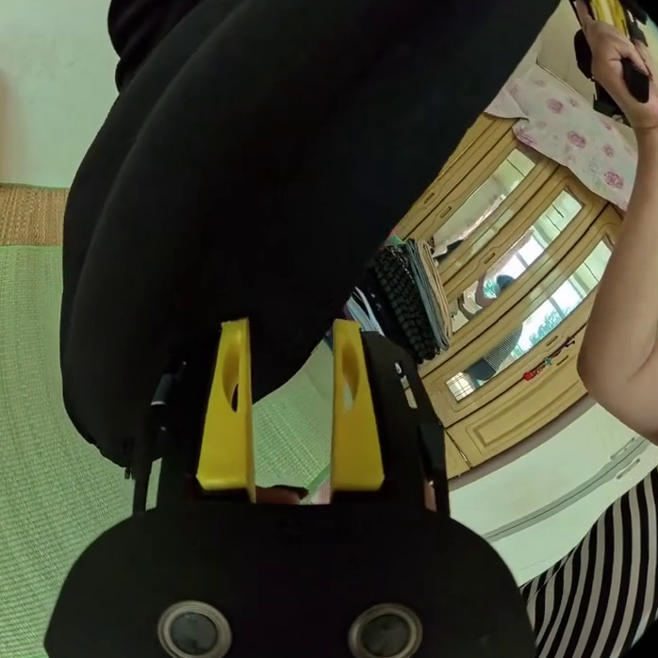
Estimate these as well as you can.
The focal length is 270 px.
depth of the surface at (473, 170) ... 1.36 metres.
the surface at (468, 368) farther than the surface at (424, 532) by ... 1.51 metres.
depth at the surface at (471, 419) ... 1.58 metres.
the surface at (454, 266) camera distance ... 1.50 metres.
